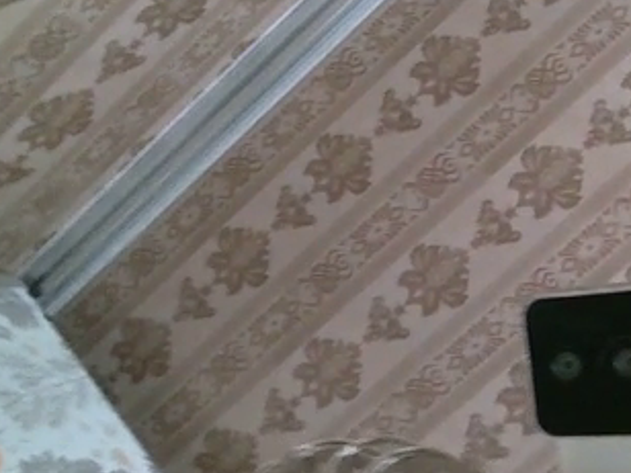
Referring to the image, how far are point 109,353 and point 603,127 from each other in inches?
20.86

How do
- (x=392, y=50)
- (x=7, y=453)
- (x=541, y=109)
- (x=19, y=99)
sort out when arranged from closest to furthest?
1. (x=7, y=453)
2. (x=19, y=99)
3. (x=541, y=109)
4. (x=392, y=50)

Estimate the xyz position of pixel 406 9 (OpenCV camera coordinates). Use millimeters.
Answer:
(88, -215, 763)

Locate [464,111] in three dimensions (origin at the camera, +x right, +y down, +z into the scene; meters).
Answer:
(0.138, -0.116, 0.736)

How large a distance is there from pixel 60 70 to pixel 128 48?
0.06 m

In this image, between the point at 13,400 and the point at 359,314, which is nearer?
the point at 13,400

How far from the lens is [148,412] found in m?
0.81

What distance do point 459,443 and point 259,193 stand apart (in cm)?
30.7

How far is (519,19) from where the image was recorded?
0.73 metres

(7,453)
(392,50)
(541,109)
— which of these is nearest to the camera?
(7,453)

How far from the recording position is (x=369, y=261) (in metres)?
0.75

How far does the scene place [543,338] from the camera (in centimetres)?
22.1

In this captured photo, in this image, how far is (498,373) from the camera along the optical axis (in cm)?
70.4

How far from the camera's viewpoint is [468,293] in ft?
2.36

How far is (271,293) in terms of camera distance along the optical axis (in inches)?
30.81

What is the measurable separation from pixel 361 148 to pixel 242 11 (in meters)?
0.16

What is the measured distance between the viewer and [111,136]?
74.8 cm

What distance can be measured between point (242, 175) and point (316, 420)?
0.25 m

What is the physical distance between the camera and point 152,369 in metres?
0.82

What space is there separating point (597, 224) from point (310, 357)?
0.29 meters

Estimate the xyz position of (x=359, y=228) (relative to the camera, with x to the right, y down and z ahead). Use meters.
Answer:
(0.043, -0.007, 0.760)

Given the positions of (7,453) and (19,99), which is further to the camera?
(19,99)

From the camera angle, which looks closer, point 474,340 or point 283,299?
point 474,340
